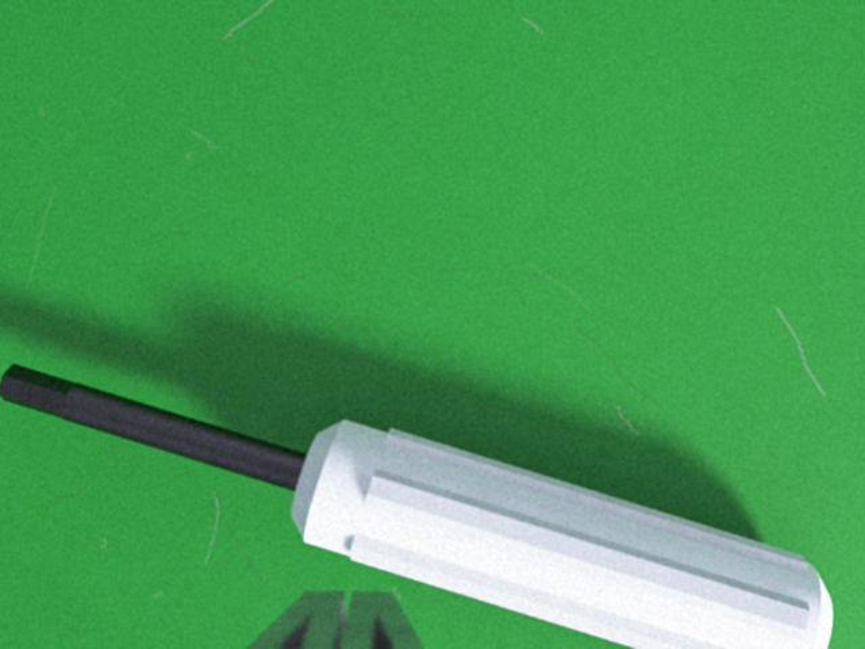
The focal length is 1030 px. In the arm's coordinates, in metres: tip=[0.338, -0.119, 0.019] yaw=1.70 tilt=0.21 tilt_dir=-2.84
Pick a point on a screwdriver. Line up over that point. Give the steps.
Screwdriver: at (491, 529)
Where the gripper would land: (391, 514)
Gap right in the picture ≈ 0.014 m
Gap up in the picture ≈ -0.002 m
Picture right, in the arm's axes = (cos(yaw), sin(yaw)) = (cos(1.70), sin(1.70)) = (-0.129, 0.992)
Picture up, in the arm's axes = (-sin(yaw), cos(yaw)) = (-0.992, -0.129)
Move = gap right · picture right + gap up · picture up = 0.014 · (-0.129, 0.992) + (-0.002) · (-0.992, -0.129) = (0.000, 0.014) m
Target = tip + move = (0.338, -0.119) + (0.000, 0.014) = (0.338, -0.105) m
Length of the move = √(0.000² + 0.014²) = 0.014 m
Lined up before the move (within 0.02 m)? 0.014 < 0.02, so yes
